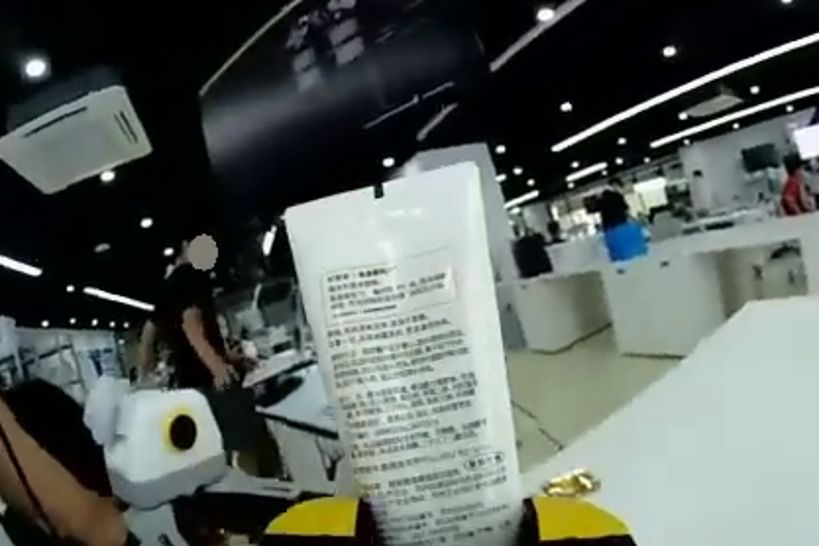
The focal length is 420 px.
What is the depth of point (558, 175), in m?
5.161
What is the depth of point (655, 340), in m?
2.767
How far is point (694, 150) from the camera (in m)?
4.822
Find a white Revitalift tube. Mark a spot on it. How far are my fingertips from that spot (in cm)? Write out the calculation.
Where the fingertips would meet: pixel (482, 485), depth ≈ 12.8 cm
White Revitalift tube: pixel (393, 266), depth ≈ 9.5 cm
Forward = object depth - fingertip depth = 9.5 - 12.8 = -3.3 cm
Right of the fingertips ≈ -2.4 cm
Down from the fingertips ≈ -6.7 cm
Total distance = sqrt(forward^2 + right^2 + down^2) = sqrt((-3.3)^2 + (-2.4)^2 + (-6.7)^2) = 7.8 cm
